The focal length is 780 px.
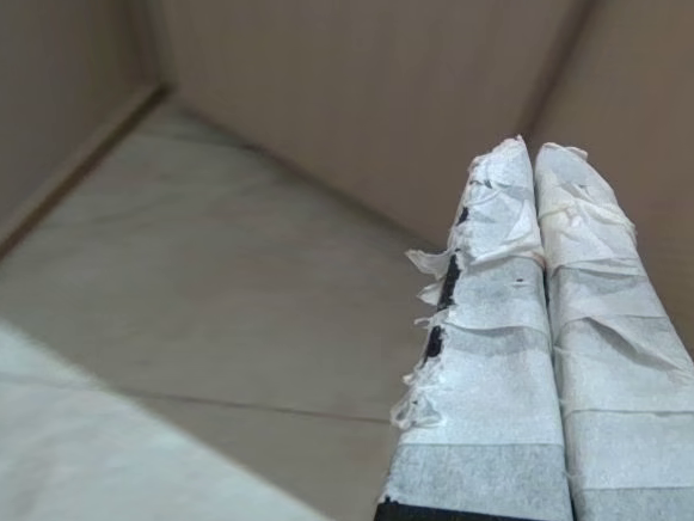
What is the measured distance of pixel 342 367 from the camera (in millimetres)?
900

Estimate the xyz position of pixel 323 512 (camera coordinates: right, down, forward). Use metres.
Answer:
(-0.021, 0.262, 0.836)

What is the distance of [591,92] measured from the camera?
0.59 m

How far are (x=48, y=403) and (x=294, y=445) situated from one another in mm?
257

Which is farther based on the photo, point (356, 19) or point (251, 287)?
point (251, 287)

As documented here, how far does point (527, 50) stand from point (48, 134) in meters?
0.54

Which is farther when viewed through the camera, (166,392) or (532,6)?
(166,392)

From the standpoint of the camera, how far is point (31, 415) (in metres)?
0.86

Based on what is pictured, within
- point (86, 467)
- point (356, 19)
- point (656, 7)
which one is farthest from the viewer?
point (86, 467)

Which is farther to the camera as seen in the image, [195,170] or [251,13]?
[195,170]

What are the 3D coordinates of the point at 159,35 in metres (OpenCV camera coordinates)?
(-0.198, -0.245, 0.865)

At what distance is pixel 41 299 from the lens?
0.91 metres

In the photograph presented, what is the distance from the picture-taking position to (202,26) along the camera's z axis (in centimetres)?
80.3

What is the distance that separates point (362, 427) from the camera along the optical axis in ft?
2.87

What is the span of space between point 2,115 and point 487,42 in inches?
19.08

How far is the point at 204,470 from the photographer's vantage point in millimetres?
850

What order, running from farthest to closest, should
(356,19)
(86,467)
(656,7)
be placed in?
1. (86,467)
2. (356,19)
3. (656,7)

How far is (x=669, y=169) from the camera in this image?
61.5cm

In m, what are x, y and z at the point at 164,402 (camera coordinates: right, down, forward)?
(-0.190, 0.150, 0.876)

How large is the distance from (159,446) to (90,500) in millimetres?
80

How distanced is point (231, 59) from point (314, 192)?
0.718 feet

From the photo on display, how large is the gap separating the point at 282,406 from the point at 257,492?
3.63 inches

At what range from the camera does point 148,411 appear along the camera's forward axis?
87.0cm
